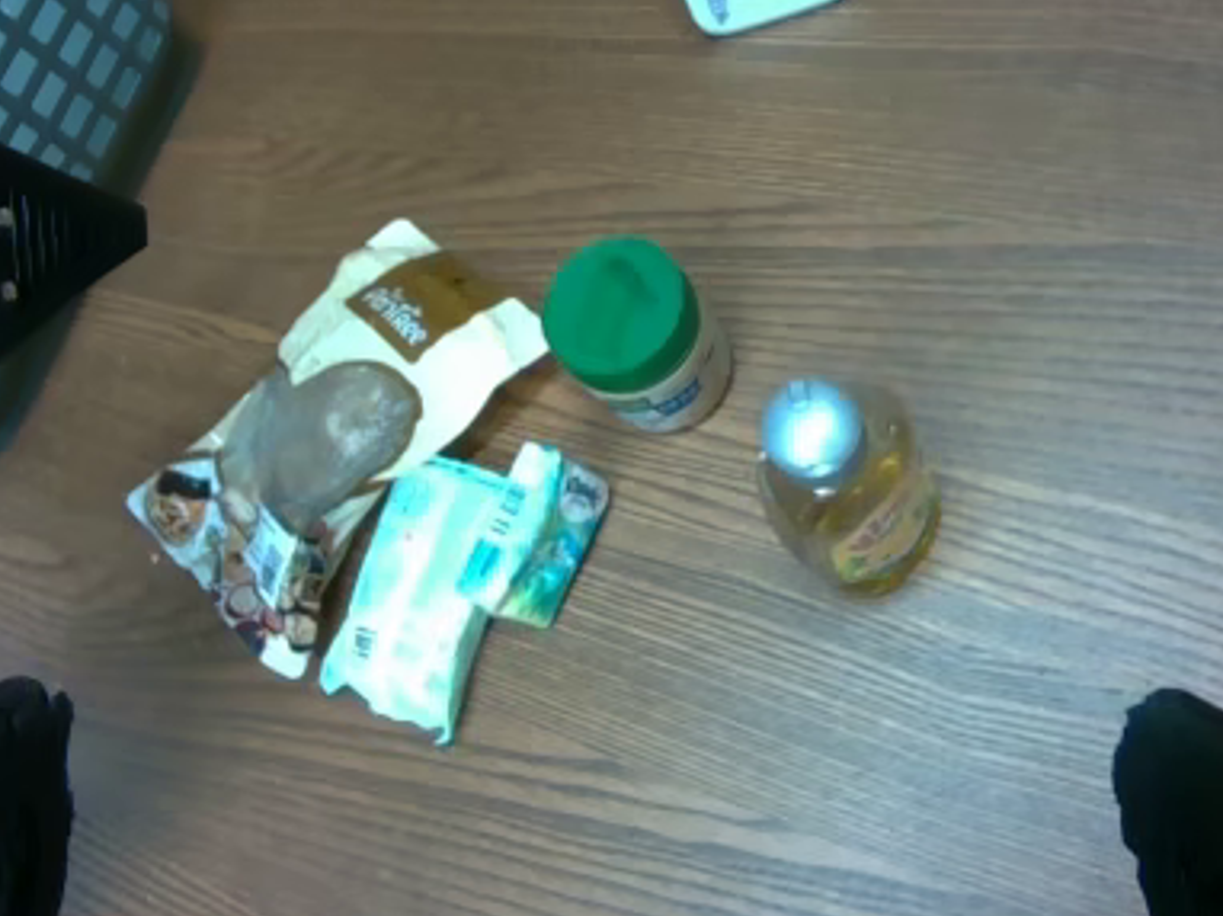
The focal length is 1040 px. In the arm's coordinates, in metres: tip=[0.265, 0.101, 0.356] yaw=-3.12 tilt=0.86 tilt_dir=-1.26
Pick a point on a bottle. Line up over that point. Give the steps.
Bottle: at (850, 494)
Going straight down, the gripper lands at: (913, 768)
Gap right in the image ≈ -0.002 m
Gap up in the image ≈ 0.081 m
Image right, in the arm's axes = (cos(yaw), sin(yaw)) = (cos(-3.12), sin(-3.12)) = (-1.000, -0.022)
Image up, in the arm's axes = (-sin(yaw), cos(yaw)) = (0.022, -1.000)
Move = gap right × image right + gap up × image up = -0.002 × (-1.000, -0.022) + 0.081 × (0.022, -1.000) = (0.004, -0.081) m
Target = tip + move = (0.265, 0.101) + (0.004, -0.081) = (0.269, 0.020) m
Distance to move = √(0.004² + (-0.081)²) = 0.081 m
Already lined up (within 0.02 m)? 0.081 ≥ 0.02, so no
